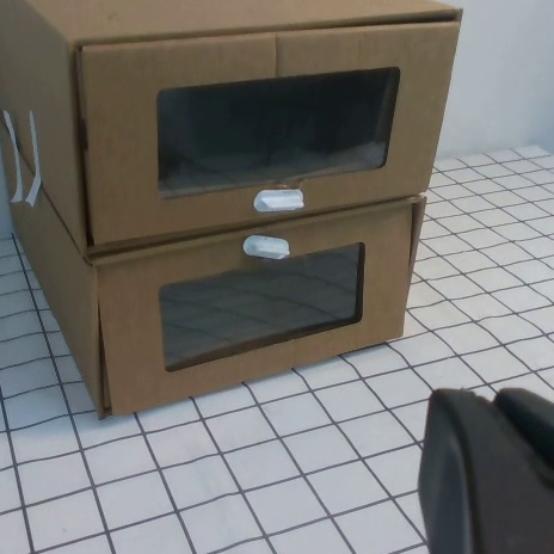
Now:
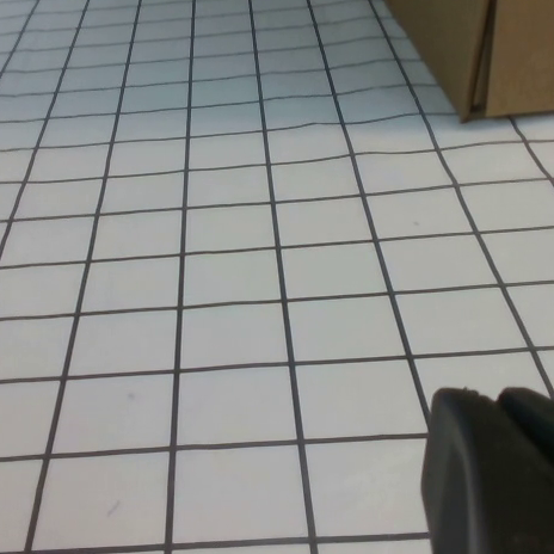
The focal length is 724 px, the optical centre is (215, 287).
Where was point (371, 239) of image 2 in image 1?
[30, 553]
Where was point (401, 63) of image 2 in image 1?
[55, 361]
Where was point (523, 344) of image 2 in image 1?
out of view
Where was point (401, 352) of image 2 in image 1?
out of view
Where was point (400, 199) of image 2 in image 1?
[52, 507]
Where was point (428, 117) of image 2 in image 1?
[74, 417]
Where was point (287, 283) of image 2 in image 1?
out of view
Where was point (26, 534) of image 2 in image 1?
out of view
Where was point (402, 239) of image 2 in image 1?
[53, 548]
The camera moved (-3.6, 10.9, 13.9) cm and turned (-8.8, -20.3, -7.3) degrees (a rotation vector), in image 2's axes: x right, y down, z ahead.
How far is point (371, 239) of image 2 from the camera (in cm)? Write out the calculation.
Same point in image 1: (30, 553)
Lens distortion: small
Without the rotation = (30, 553) rotated by (8.8, 20.3, 7.3) degrees = (270, 418)
Parallax in y = 418 - 239 = 179 px
Pixels from centre = 418 - 287 = 131 px
Depth = (focal length × move down - pixels from centre × move ahead) / parallax = (724 × 10.9 - 131 × 13.9) / 179 = (7891.6 - 1820.9) / 179 = 6070.7 / 179 = 33.9 cm
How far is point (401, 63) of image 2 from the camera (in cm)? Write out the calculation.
Same point in image 1: (55, 361)
Lens distortion: small
Without the rotation = (55, 361) rotated by (8.8, 20.3, 7.3) degrees = (314, 244)
Parallax in y = 244 - 63 = 181 px
Pixels from centre = 244 - 287 = -43 px
Depth = (focal length × move down - pixels from centre × move ahead) / parallax = (724 × 10.9 - (-43) × 13.9) / 181 = (7891.6 - (-597.7)) / 181 = 8489.3 / 181 = 46.9 cm
